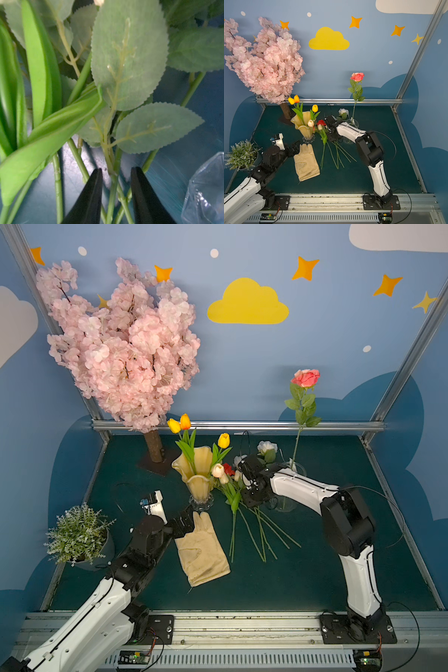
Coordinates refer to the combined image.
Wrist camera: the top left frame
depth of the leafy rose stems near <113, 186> Approx. 9.9 centimeters.
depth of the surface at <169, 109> Approx. 7.5 centimeters.
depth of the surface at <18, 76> Approx. 7.3 centimeters.
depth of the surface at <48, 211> Approx. 12.7 centimeters.
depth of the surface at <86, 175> Approx. 10.9 centimeters.
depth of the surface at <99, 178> Approx. 9.2 centimeters.
